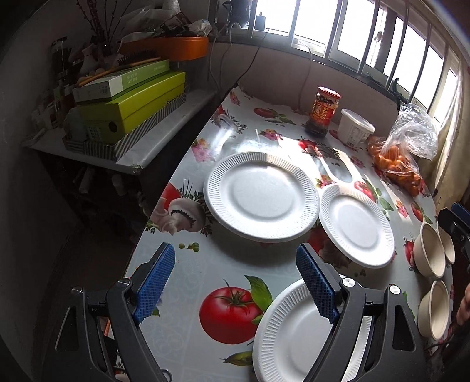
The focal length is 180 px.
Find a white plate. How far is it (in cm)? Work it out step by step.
Position in the image: (258, 195)
Edges: (207, 178), (317, 216)
Apparent span = √((317 - 207)² + (216 - 178)²) = 116 px
True span ≈ 16.9 cm
Distance from the camera = focal length × true span / apparent span = 180 × 16.9 / 116 = 26.2 cm
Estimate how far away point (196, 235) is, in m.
0.22
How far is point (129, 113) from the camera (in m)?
0.28
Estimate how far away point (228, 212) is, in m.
0.24
